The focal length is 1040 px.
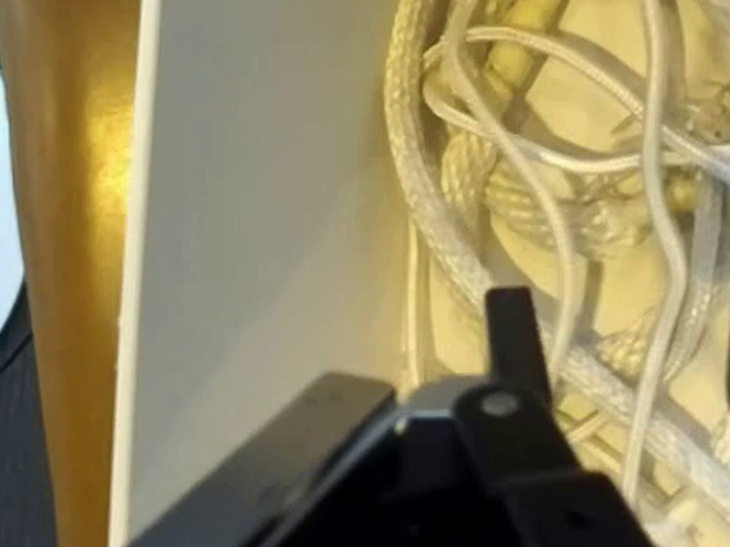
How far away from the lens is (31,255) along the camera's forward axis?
487 mm

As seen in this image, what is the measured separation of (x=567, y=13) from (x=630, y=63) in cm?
3.0

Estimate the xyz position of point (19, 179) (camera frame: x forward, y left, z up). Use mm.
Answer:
(489, 156, 43)

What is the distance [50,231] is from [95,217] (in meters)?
0.026

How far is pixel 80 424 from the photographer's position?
487 millimetres

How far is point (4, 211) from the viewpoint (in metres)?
1.331

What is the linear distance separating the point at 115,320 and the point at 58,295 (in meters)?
0.030

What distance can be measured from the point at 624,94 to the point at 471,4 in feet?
0.205

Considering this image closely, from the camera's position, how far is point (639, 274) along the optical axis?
1.196 feet

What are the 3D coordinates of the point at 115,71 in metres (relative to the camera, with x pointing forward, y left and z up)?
(0.454, 0.106, 0.087)

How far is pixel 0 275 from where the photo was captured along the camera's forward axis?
52.89 inches

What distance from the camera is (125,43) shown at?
1.478 feet

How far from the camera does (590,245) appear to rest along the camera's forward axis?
36.5 centimetres

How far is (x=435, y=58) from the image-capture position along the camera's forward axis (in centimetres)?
36.9

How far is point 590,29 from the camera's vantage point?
36.5 cm

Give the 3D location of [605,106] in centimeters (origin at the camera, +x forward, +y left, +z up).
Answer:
(36.3, -8.6, 5.9)

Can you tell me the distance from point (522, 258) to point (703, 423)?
0.088m
